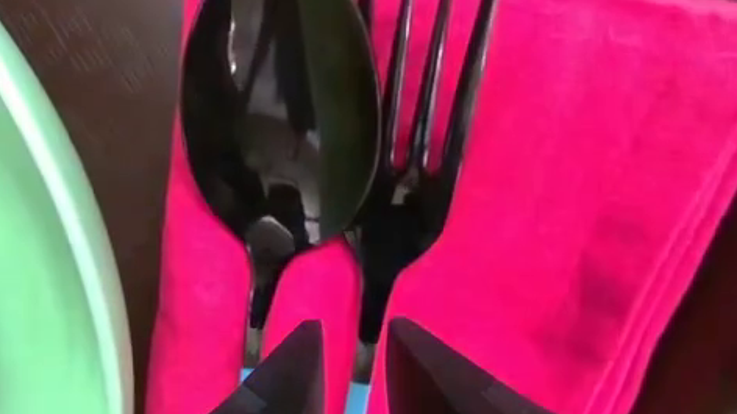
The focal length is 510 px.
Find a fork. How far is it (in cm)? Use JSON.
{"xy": [398, 225], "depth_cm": 11.4}
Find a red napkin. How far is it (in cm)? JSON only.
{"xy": [639, 75], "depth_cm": 9.1}
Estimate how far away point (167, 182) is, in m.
0.130
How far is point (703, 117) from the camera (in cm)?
9.1
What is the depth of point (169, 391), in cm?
14.0
